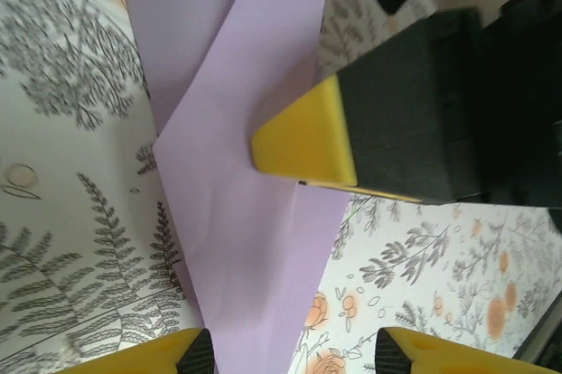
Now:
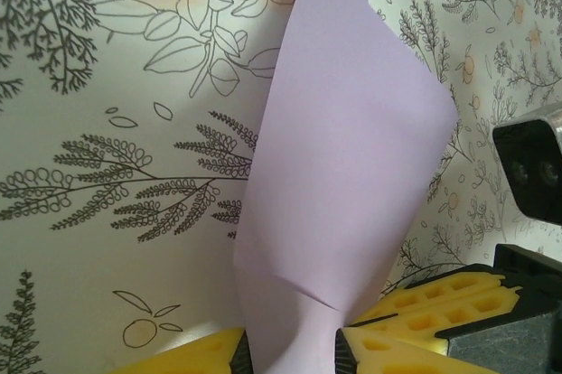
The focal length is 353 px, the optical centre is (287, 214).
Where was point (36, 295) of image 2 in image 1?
[167, 215]
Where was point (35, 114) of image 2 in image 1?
[143, 113]
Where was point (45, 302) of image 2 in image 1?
[172, 218]
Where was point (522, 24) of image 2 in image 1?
out of view
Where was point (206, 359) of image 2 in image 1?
on the gripper
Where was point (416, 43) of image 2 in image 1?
[347, 16]
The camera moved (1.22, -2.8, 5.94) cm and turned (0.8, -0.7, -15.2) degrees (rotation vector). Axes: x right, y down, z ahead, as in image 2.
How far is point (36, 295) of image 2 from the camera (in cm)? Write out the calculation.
In image 1: (167, 215)
Lens distortion: small
Corrected for the turn = (167, 215) rotated by (-0.8, 0.7, 15.2) degrees = (175, 189)
Disparity in x = 175 - 36 = 139 px
Pixels from centre = 175 - 287 = -112 px
Depth = (focal length * move right - pixels from centre * move ahead) / disparity = (353 * 1.22 - (-112) * 5.94) / 139 = (430.66 - (-665.28)) / 139 = 1095.94 / 139 = 7.9 cm
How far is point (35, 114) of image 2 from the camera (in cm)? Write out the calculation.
In image 1: (143, 113)
Lens distortion: small
Corrected for the turn = (143, 113) rotated by (-0.8, 0.7, 15.2) degrees = (179, 85)
Disparity in x = 179 - 35 = 144 px
Pixels from centre = 179 - 287 = -108 px
Depth = (focal length * move right - pixels from centre * move ahead) / disparity = (353 * 1.22 - (-108) * 5.94) / 144 = (430.66 - (-641.52)) / 144 = 1072.18 / 144 = 7.4 cm
